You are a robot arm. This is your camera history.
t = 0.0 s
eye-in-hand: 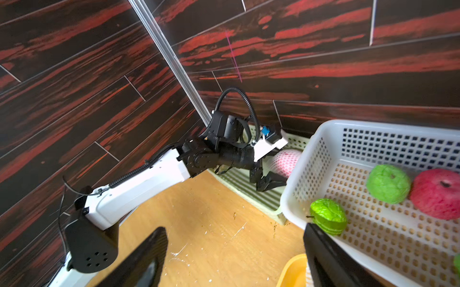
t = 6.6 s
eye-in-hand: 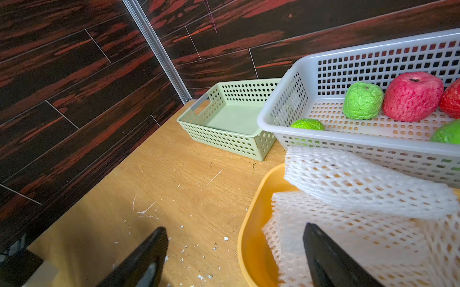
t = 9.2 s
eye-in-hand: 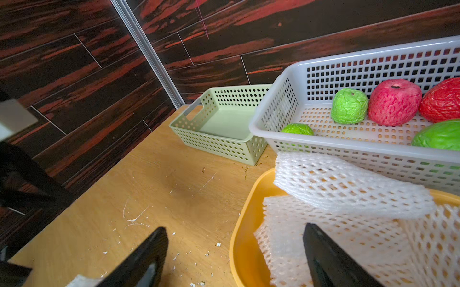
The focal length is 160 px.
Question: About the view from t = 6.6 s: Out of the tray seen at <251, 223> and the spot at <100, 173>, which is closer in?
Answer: The tray seen at <251, 223>

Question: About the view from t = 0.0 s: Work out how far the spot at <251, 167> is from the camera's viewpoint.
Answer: 41.2 cm

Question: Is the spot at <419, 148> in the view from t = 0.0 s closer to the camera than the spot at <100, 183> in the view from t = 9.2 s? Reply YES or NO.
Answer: YES

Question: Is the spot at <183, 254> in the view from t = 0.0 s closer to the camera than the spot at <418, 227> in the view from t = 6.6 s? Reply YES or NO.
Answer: NO

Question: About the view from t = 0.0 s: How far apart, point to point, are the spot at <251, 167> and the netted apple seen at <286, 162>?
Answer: 9.1 cm

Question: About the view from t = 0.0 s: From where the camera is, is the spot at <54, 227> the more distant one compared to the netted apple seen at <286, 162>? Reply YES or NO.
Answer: YES

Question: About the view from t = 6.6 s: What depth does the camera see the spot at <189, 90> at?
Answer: 82.3 cm

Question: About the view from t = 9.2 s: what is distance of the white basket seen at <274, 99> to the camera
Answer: 35.4 cm

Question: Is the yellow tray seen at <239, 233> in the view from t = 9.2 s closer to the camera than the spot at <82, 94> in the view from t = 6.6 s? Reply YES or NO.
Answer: YES

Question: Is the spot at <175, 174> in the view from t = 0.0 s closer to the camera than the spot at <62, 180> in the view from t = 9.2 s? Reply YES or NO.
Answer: YES

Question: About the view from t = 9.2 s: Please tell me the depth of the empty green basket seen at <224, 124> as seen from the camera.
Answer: 52.9 cm

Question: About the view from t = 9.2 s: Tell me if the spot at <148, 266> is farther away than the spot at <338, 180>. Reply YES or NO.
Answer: NO

